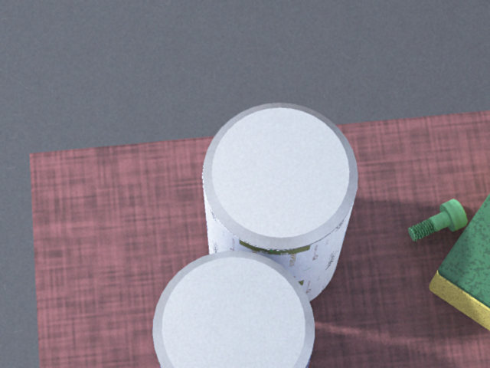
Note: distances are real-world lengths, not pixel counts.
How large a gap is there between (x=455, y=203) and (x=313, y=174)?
5.32 inches

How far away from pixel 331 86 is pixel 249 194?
0.993 meters

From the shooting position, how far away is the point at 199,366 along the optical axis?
0.490 m

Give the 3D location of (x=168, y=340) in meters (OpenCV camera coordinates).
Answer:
(-0.031, 0.063, 0.494)

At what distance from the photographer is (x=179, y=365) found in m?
0.491

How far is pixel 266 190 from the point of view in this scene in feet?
1.688

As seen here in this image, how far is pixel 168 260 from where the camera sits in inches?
24.84

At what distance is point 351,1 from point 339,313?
3.149 feet

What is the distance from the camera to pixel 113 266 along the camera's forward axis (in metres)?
0.630

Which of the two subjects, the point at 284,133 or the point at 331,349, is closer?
the point at 284,133

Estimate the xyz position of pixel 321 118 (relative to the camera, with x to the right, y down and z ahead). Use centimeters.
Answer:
(3.3, -2.8, 52.7)

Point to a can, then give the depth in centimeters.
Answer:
(281, 190), 51.5 centimeters

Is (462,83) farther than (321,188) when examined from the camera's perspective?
Yes

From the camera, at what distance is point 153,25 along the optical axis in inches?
59.85

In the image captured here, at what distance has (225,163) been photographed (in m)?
0.518

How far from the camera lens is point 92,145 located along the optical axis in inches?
57.82

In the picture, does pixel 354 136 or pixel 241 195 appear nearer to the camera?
pixel 241 195

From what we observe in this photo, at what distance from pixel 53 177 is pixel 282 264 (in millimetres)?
167
